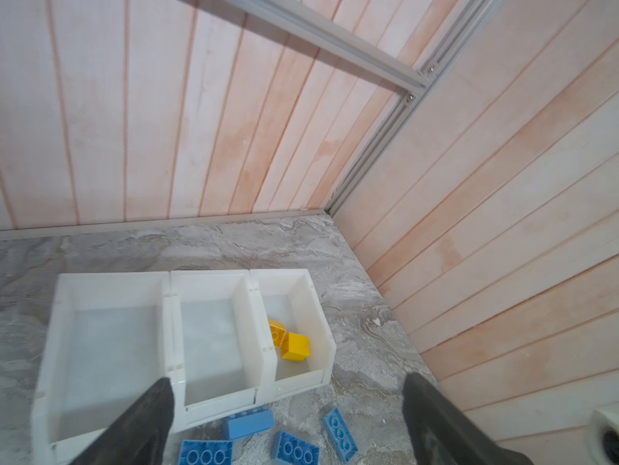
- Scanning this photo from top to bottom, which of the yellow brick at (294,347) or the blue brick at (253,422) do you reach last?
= the blue brick
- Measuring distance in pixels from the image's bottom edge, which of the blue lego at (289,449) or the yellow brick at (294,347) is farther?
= the yellow brick
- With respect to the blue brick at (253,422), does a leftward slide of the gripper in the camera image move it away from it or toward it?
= toward it
